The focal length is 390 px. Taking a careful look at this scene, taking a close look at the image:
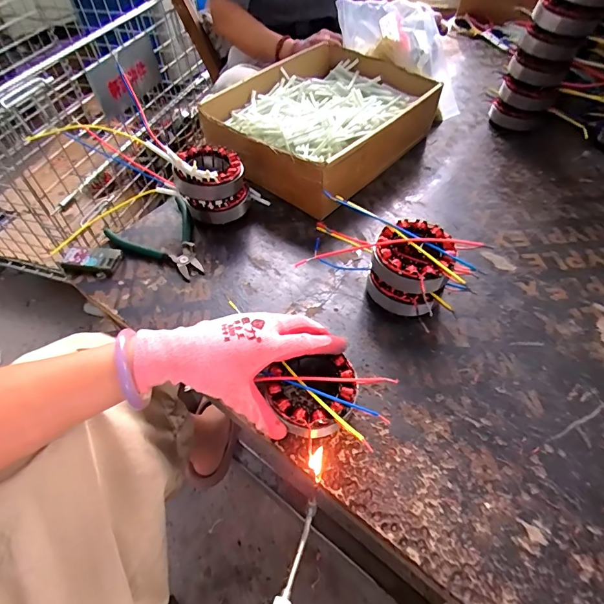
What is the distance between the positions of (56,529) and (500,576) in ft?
1.151

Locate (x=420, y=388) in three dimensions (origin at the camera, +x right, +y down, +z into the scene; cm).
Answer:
(12.0, 8.9, 39.6)

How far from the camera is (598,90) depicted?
2.096ft

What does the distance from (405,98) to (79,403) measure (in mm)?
612

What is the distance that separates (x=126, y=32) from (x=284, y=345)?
50.97 inches

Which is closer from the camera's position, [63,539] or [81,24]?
[63,539]

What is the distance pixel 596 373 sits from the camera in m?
0.406

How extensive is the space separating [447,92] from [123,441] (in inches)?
32.85

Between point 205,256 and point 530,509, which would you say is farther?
point 205,256

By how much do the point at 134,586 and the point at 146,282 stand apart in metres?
0.327

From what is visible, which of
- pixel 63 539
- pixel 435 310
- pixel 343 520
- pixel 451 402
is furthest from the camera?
pixel 343 520

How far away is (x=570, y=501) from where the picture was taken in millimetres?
332

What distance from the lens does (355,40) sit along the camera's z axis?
26.47 inches

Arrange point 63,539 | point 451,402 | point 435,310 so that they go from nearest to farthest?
point 63,539 → point 451,402 → point 435,310

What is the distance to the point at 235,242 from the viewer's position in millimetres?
525

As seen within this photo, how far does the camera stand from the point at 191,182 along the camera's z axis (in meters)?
0.477

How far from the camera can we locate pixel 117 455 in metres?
0.382

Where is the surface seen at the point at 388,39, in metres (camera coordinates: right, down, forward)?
(0.148, -0.451, 0.666)

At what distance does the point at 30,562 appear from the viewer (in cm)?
30.5

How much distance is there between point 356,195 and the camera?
1.896ft

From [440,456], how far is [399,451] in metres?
0.036

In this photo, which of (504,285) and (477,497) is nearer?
(477,497)

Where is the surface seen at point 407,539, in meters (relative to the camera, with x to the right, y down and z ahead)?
(0.085, 0.192, 0.315)
